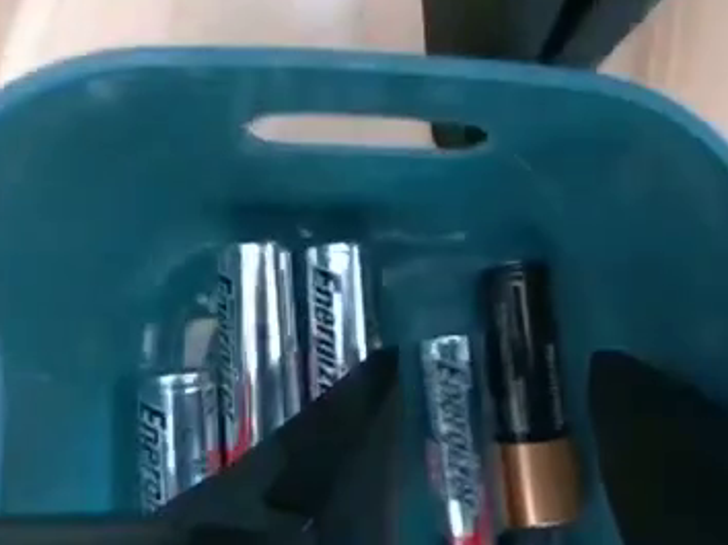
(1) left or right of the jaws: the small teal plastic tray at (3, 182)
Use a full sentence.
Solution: Aligning the TCP with the small teal plastic tray at (3, 182) requires a shift to the left.
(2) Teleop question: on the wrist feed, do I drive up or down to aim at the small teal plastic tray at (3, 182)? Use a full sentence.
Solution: Going by the hand-eye camera, the hand must shift toward the small teal plastic tray at (3, 182) up.
